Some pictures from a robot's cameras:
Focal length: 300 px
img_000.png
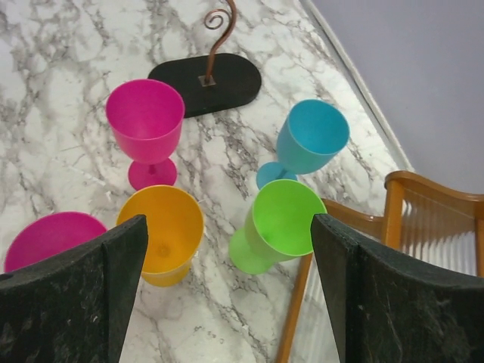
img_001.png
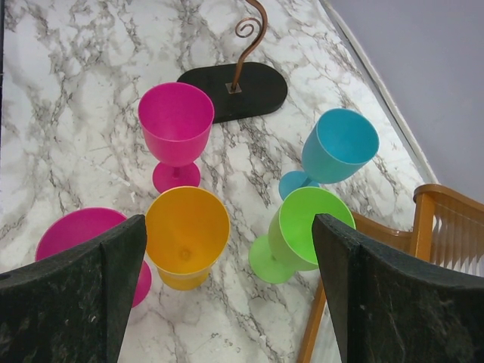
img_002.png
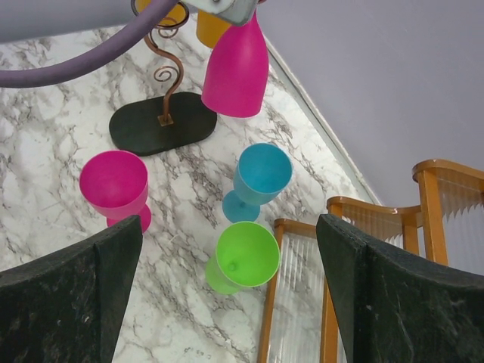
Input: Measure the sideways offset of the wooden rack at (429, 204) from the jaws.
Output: Right by 8.0 inches
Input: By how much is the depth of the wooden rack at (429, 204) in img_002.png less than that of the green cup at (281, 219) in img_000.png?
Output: 2.8 inches
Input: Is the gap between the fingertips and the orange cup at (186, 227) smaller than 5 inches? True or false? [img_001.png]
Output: False
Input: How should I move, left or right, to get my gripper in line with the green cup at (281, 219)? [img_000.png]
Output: Right
